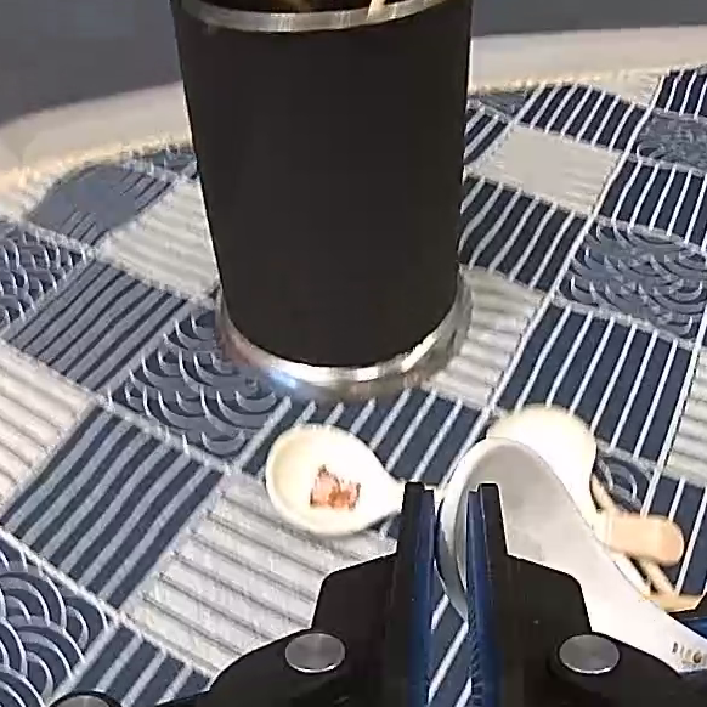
1. What would you say the width of the white spoon located at [307, 450] is? Give it in inches.
1.8
2. Which sits further from the lens, the white spoon located at [307, 450] or the black utensil cup located at [327, 114]?
white spoon
